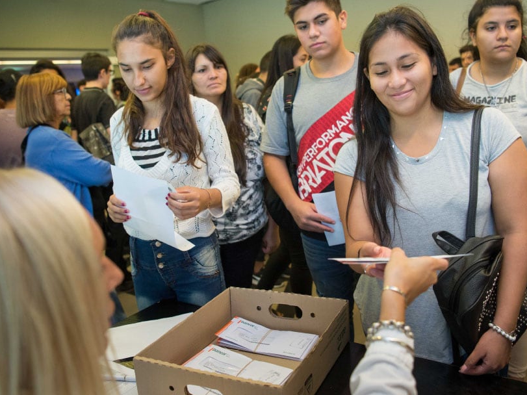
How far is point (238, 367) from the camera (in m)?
1.087
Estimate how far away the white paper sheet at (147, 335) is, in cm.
127.3
